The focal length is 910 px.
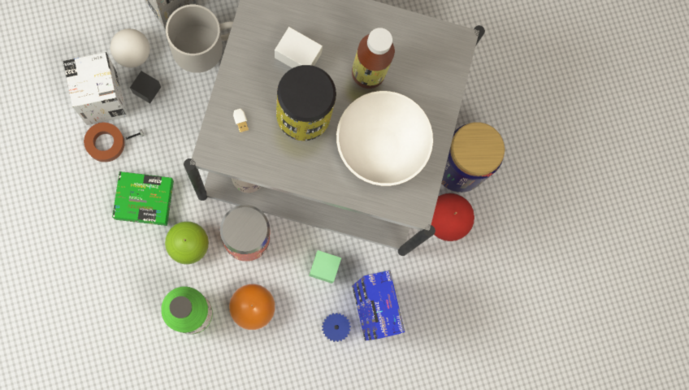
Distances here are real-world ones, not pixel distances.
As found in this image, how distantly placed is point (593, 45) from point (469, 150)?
1.190 feet

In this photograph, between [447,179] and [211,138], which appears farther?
[447,179]

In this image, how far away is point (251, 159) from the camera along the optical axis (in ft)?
4.005

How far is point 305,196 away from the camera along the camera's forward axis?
3.998ft

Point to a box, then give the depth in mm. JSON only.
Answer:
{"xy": [143, 198], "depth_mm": 1416}

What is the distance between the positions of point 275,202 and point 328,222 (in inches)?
3.58

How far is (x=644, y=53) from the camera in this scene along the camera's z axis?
1562 mm

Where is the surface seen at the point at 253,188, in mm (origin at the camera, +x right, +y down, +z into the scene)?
(-142, -9, 1413)

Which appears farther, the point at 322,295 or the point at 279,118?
the point at 322,295

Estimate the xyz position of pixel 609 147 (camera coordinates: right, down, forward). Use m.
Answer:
(0.446, -0.080, 1.527)

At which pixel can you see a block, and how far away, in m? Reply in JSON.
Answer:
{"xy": [145, 87], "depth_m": 1.444}

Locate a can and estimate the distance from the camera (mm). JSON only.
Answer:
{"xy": [245, 232], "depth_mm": 1340}

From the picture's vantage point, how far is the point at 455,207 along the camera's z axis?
4.641 feet

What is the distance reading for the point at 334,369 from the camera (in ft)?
4.675

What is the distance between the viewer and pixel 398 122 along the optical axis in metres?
1.238

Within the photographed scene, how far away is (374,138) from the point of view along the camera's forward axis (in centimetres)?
123.6

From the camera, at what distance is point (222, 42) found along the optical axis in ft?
4.927

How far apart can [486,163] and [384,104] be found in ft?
0.723

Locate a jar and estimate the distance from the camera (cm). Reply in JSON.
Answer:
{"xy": [473, 157], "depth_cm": 136.0}

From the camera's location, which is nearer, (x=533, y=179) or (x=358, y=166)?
(x=358, y=166)

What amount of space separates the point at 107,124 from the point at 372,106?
467 mm
